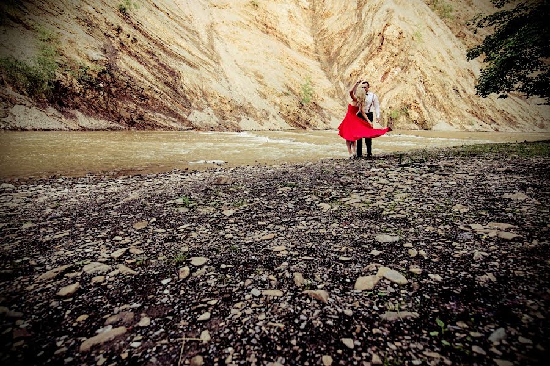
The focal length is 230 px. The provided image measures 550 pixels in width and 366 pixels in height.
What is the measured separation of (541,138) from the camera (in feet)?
87.1

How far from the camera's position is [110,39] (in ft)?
91.7

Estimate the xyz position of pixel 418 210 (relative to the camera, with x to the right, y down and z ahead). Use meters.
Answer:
(2.36, 0.45, 3.77)

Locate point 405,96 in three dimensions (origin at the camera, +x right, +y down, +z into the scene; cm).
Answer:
(2495, -1654, 4366)

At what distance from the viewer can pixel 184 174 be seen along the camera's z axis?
8.14m

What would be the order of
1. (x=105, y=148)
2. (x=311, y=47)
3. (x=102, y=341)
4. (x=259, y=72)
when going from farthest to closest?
(x=311, y=47) > (x=259, y=72) > (x=105, y=148) > (x=102, y=341)

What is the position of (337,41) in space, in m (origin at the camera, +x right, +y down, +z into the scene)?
(15.82, -36.24, 58.22)

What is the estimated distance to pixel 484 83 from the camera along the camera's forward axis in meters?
11.5

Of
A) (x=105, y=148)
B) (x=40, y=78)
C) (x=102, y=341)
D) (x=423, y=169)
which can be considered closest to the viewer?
(x=102, y=341)

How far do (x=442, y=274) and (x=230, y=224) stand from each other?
2726mm

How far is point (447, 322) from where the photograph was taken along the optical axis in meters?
1.68

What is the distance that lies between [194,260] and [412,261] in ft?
7.92

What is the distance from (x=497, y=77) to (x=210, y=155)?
49.3 ft

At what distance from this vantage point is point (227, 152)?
45.9 feet

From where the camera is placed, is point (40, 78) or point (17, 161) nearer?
point (17, 161)

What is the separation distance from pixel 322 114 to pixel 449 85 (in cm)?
2554

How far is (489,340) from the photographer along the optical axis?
1.48 m

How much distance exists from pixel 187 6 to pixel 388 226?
54.4m

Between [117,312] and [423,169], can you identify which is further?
[423,169]

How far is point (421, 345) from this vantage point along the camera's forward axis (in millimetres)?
1526

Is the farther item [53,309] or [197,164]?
[197,164]

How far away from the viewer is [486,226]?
3000 millimetres

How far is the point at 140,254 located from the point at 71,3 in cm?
3950
